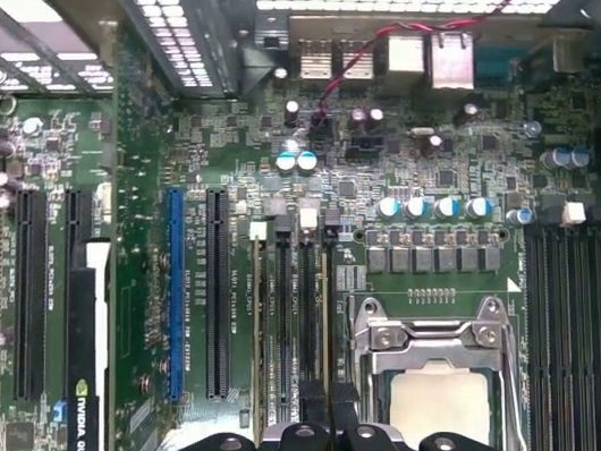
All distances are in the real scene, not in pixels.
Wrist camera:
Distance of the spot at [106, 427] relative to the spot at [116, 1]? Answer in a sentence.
I'd say 0.122 meters.
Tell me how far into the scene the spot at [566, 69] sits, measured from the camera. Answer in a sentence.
The spot at [566, 69] sits about 0.187 meters away.
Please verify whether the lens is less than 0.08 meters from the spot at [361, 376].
No
